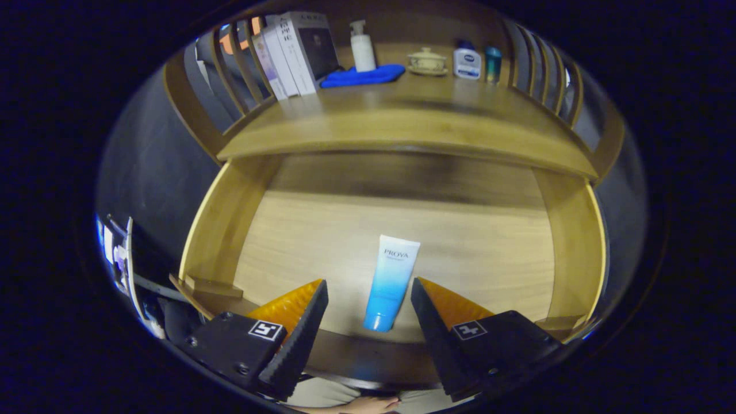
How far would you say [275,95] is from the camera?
270 millimetres

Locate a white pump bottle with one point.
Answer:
(363, 46)

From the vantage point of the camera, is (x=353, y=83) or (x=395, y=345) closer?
(x=395, y=345)

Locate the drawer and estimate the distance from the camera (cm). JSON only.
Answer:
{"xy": [221, 230], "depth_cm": 20.1}

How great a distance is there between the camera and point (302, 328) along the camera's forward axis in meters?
0.07

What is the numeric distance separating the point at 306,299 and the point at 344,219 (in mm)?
155

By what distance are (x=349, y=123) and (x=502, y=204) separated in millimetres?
237

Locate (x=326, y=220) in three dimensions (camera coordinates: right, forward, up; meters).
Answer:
(-0.065, 0.251, -0.017)

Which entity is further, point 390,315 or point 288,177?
point 288,177

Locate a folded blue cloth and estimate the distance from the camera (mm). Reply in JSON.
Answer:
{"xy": [363, 75], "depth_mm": 246}

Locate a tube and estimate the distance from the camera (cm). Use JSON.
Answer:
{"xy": [392, 281], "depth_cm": 18.4}

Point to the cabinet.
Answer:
[190,92]

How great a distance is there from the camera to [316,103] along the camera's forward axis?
0.22 meters

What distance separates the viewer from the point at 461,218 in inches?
8.76

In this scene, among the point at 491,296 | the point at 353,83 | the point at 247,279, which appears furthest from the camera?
the point at 353,83

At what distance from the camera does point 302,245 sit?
0.23 meters

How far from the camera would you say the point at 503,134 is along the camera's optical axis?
0.439 ft

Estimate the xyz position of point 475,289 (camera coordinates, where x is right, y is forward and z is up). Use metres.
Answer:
(0.118, 0.171, -0.106)

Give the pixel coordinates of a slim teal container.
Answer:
(493, 62)

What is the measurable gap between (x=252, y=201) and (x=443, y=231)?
30.1cm

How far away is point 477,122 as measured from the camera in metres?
0.15

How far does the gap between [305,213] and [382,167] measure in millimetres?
144

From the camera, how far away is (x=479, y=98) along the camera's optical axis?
18.9 cm
